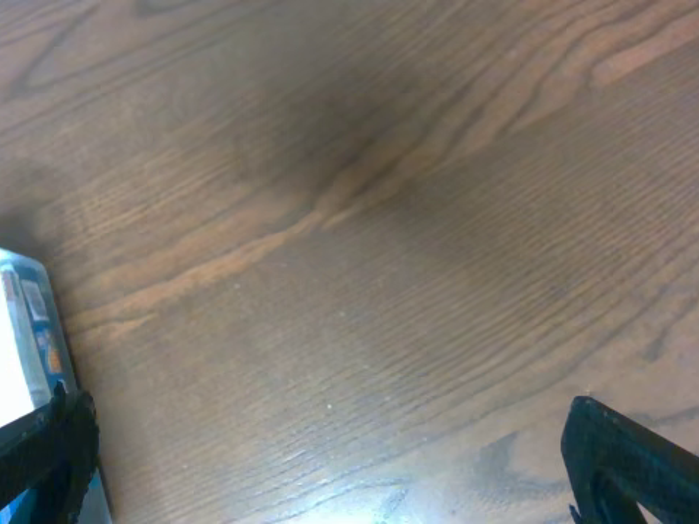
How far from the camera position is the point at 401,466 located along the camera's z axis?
0.309m

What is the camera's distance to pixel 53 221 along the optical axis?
36.9 centimetres

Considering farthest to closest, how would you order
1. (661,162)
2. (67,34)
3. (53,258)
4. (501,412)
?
(67,34) → (53,258) → (661,162) → (501,412)

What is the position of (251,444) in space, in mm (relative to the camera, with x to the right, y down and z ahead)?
(-68, 125, 321)

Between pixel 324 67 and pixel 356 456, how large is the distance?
0.291 meters

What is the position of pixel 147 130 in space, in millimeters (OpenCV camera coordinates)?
(-165, -108, 378)

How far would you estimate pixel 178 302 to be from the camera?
346 mm

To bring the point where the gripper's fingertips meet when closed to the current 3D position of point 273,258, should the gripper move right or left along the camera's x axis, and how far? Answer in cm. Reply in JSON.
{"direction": "left", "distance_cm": 5.2}

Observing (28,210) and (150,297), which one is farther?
(28,210)

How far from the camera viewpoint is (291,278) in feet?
1.119

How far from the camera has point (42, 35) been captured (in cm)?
40.8

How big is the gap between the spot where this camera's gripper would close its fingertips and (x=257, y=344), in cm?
24.8

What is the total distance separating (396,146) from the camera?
1.162 feet

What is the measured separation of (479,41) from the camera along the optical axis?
1.198 ft

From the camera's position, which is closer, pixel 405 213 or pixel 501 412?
pixel 501 412

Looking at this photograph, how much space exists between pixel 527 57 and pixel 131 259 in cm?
33.8

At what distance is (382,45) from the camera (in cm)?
37.3

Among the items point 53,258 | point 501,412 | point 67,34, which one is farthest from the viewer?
point 67,34

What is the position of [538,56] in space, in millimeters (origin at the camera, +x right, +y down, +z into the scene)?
(141, -155, 358)

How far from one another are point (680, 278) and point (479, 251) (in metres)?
0.129

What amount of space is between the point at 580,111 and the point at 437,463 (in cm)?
26.6

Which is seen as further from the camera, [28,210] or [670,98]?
[28,210]

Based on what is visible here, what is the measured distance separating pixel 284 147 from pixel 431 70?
0.127 meters

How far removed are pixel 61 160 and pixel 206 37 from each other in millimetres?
159

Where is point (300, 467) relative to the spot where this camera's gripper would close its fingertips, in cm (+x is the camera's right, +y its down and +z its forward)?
(-2.9, 10.4, 22.0)

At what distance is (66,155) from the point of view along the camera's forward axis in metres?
0.380

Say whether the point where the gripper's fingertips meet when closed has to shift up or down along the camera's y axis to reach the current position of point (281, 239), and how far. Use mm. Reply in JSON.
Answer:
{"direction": "up", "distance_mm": 51}
